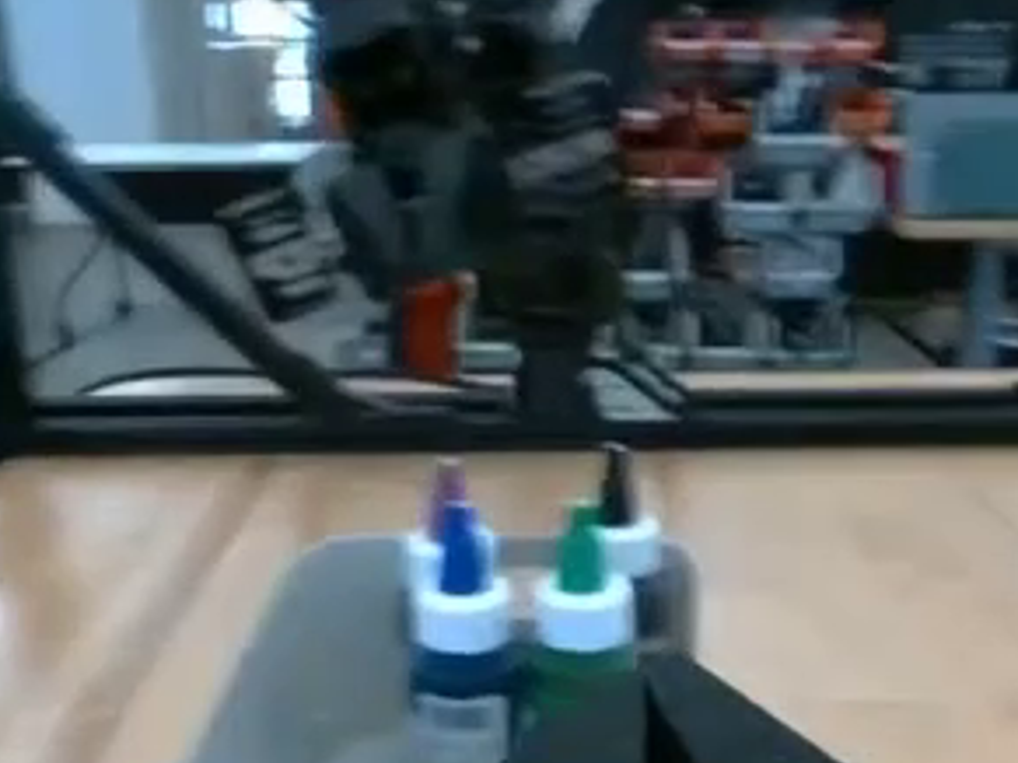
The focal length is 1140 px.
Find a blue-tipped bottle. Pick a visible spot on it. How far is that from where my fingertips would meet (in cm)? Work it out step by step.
Where the fingertips would meet: pixel (638, 692), depth ≈ 10.9 cm
Blue-tipped bottle: pixel (463, 614), depth ≈ 32.0 cm
Ahead = object depth - fingertip depth = 32.0 - 10.9 = 21.1 cm
Right of the fingertips ≈ -2.9 cm
Down from the fingertips ≈ 1.4 cm
Straight-line distance = √(ahead² + right² + down²) = √(21.1² + (-2.9)² + 1.4²) = 21.3 cm
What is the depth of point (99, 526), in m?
0.63
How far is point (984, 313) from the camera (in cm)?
250.1
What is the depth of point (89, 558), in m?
0.59
